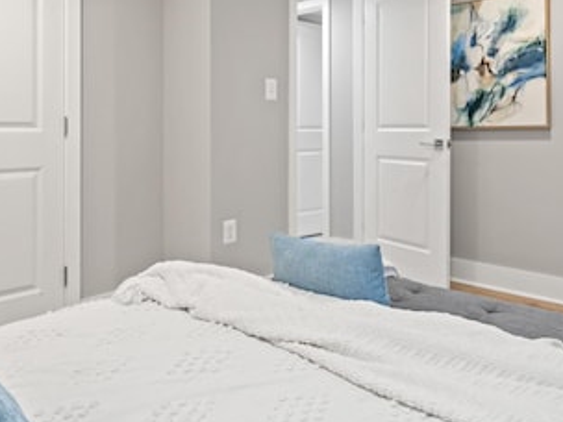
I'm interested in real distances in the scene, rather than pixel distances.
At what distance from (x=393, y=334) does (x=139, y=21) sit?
261 cm

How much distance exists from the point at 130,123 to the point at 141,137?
11 centimetres

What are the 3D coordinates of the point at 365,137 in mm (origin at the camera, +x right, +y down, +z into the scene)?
(653, -567, 4164)

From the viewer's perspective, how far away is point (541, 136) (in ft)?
11.4

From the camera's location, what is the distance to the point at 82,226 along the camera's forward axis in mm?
3089

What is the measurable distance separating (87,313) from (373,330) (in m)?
0.82

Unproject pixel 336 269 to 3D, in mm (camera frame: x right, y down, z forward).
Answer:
(180, 181, 1788)

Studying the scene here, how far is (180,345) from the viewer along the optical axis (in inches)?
54.2

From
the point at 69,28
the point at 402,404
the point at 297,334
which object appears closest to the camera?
the point at 402,404

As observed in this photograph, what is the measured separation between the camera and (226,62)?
3126 mm

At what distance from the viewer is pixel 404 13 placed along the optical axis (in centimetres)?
375

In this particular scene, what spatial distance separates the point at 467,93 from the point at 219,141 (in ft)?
6.14

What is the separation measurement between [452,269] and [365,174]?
95 centimetres

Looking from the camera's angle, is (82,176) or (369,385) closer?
(369,385)

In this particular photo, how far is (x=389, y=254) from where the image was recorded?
4.10 meters

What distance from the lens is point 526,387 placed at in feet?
3.53

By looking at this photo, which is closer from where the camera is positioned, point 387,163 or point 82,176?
point 82,176

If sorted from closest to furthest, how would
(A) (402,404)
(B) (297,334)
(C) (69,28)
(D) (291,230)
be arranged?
(A) (402,404) → (B) (297,334) → (C) (69,28) → (D) (291,230)

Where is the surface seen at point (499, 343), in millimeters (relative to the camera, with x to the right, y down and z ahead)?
(482, 288, 1223)

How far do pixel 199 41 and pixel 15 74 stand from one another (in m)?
0.94

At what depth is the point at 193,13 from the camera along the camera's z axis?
311 cm

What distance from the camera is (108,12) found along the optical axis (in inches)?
121

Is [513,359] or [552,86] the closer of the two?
[513,359]
